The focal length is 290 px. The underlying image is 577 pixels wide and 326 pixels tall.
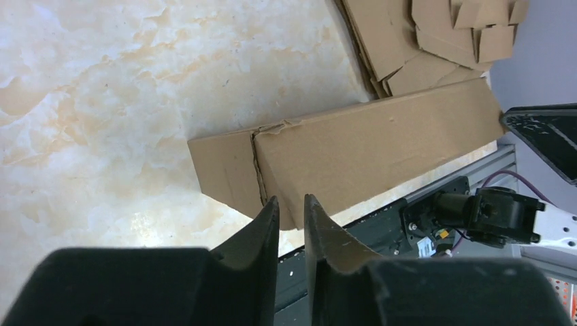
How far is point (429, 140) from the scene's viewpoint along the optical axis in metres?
0.227

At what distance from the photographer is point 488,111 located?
27.5cm

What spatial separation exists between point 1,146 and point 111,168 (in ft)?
0.267

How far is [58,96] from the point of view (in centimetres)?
26.4

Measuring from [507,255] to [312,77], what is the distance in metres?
0.647

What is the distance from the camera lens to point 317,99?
40.6cm

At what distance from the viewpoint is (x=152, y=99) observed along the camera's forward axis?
30.3 centimetres

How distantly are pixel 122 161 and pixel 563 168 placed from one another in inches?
16.18

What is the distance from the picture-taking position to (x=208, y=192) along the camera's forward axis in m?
0.306

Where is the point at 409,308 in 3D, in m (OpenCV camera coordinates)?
(0.012, 0.015, 0.030)

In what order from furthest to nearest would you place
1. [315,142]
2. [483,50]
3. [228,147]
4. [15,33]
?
[483,50], [15,33], [228,147], [315,142]

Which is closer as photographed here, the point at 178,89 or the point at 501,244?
the point at 178,89

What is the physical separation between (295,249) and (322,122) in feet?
0.845

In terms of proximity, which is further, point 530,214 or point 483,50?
point 483,50

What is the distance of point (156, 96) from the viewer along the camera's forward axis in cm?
30.5

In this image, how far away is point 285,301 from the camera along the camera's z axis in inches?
15.41

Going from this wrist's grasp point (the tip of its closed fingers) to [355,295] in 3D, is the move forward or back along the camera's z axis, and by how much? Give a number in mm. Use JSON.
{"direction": "back", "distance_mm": 108}

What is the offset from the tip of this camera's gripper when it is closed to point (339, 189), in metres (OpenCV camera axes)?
(0.028, -0.003, 0.032)

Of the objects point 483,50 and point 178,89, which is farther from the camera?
point 483,50

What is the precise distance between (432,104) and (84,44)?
0.318m

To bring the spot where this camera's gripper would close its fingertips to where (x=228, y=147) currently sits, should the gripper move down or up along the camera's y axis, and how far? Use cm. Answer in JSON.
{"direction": "up", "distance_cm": 3.1}

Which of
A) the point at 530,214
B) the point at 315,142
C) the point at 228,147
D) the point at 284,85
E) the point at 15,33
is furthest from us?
the point at 530,214

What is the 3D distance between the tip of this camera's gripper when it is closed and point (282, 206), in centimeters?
1.8

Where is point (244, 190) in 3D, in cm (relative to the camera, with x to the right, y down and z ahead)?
(-3.4, 1.9, 20.5)

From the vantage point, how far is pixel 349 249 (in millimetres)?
79

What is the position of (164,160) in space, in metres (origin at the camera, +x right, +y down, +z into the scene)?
(-0.137, -0.003, 0.311)

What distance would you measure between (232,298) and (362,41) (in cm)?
41.6
